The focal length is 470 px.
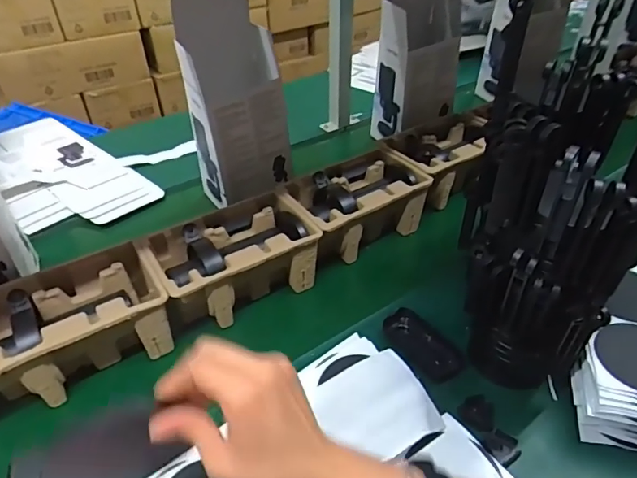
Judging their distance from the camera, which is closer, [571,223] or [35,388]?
[571,223]

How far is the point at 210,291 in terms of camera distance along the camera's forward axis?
0.605 meters

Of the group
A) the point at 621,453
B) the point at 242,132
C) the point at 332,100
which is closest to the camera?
the point at 621,453

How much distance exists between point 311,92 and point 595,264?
111.8cm

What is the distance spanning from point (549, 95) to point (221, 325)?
0.493m

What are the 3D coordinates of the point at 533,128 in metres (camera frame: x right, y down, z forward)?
(0.174, -0.090, 0.379)

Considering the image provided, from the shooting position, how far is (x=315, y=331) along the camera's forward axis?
72.9 centimetres

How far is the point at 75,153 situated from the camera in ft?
3.507

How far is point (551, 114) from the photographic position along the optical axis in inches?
19.44

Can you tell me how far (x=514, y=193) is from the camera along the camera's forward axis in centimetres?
43.3

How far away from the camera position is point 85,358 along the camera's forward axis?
0.615 meters

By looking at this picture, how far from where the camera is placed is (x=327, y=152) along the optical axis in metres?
1.179

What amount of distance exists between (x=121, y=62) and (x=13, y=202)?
1.013m

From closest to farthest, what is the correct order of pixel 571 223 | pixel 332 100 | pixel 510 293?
pixel 571 223, pixel 510 293, pixel 332 100

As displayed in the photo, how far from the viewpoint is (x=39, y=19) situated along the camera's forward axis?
1525mm

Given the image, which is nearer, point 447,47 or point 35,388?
point 35,388

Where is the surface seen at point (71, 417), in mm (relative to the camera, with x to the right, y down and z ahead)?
(-312, 225, 590)

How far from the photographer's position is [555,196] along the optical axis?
1.314 ft

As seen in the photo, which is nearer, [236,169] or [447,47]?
[236,169]

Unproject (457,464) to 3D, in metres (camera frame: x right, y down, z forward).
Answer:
(0.140, 0.229, 0.474)

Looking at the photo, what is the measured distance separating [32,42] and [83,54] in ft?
0.504

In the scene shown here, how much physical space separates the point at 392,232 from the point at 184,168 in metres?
0.474

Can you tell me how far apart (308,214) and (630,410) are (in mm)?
455
